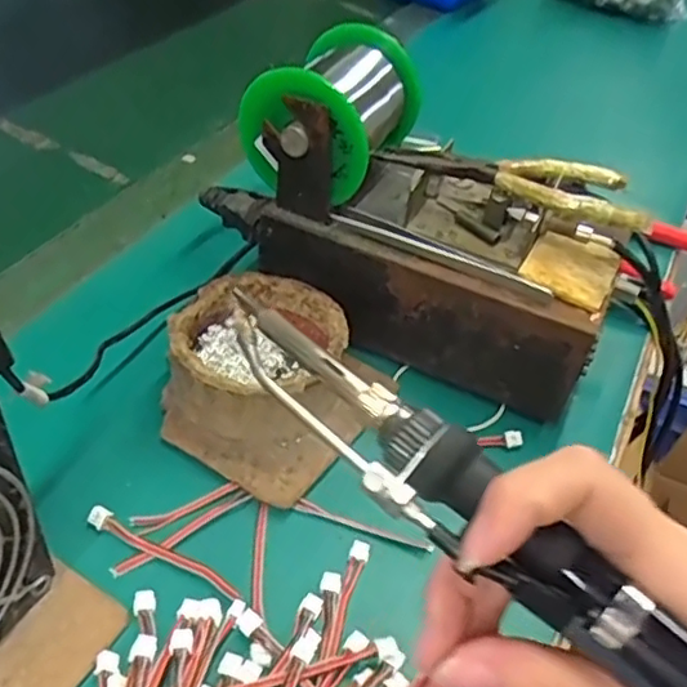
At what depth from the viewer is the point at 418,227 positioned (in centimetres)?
37.6

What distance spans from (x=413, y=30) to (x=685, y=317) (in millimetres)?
547

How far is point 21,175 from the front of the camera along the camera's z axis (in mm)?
509

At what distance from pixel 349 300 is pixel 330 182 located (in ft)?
0.215

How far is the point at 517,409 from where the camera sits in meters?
0.379

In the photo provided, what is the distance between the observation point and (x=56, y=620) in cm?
27.8

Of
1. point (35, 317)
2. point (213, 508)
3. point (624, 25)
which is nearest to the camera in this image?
point (213, 508)

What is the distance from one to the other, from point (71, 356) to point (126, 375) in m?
0.066

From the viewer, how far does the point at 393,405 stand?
0.208m

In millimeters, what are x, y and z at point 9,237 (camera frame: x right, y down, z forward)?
(-225, -71, 485)

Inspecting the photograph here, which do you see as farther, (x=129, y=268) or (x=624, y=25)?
(x=624, y=25)

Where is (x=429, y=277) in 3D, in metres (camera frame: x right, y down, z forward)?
(0.042, -0.032, 0.353)

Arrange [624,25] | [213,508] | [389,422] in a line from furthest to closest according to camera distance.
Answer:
[624,25]
[213,508]
[389,422]

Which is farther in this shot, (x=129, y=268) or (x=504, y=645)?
(x=129, y=268)

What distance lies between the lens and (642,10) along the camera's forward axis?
836mm

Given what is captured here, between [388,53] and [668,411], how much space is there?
0.274 meters

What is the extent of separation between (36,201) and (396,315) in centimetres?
28.3

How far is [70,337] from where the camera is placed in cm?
41.9

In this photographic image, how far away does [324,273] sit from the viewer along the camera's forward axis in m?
0.382

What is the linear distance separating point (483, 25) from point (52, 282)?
612 millimetres

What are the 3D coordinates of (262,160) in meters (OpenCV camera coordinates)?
(-0.042, -0.094, 0.368)

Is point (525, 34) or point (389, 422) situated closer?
point (389, 422)

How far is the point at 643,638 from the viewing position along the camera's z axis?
180 mm
